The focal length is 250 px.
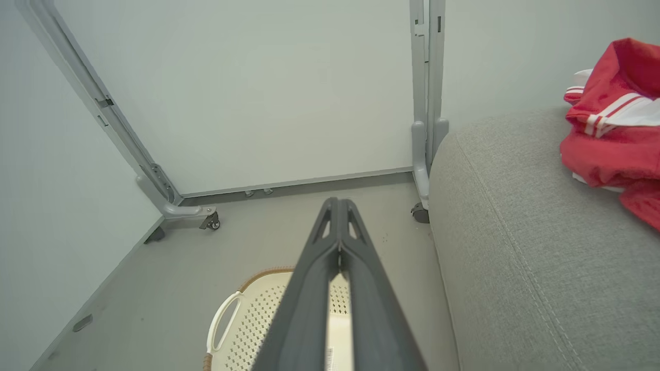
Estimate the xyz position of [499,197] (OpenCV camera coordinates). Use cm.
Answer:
(21.8, -0.8, 32.3)

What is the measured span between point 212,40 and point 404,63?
21.51 inches

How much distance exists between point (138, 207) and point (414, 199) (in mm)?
983

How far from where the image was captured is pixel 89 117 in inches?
28.89

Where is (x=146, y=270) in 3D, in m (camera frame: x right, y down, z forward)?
(-0.667, 0.243, 0.884)

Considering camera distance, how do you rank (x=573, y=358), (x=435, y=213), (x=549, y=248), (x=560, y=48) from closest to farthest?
(x=573, y=358)
(x=549, y=248)
(x=435, y=213)
(x=560, y=48)

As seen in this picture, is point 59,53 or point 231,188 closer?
point 59,53

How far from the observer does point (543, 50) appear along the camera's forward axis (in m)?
0.622

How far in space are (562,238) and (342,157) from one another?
2.303 feet

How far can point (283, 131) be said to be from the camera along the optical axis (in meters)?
0.850

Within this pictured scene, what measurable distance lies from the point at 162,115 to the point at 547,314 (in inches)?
43.11

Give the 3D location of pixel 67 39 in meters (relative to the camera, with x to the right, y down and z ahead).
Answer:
(-0.810, -0.503, 0.705)

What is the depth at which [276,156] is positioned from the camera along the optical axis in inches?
36.05

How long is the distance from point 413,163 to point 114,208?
1006 millimetres

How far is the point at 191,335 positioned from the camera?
0.654 m

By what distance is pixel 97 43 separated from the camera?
0.726 metres

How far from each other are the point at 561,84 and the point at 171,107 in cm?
119.4

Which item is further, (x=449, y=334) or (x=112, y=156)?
(x=112, y=156)

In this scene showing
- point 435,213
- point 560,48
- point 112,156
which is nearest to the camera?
point 435,213

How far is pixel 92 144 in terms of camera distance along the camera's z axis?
74.0cm

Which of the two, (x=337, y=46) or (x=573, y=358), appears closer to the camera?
(x=573, y=358)

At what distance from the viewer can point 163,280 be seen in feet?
2.720

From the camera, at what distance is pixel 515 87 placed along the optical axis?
686 millimetres
